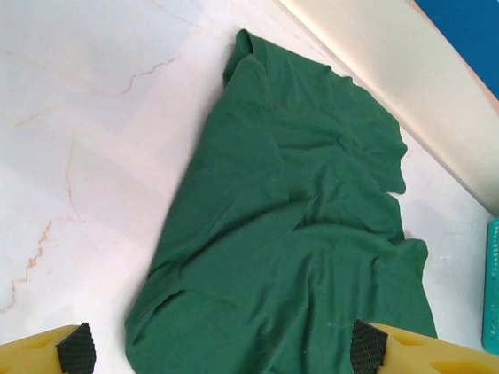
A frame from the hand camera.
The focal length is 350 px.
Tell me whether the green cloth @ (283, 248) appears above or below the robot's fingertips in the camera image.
above
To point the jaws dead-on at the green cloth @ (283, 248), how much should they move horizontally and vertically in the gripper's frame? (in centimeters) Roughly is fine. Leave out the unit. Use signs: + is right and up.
(8, -15)
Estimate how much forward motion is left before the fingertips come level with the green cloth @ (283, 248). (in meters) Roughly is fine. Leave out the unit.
0.30
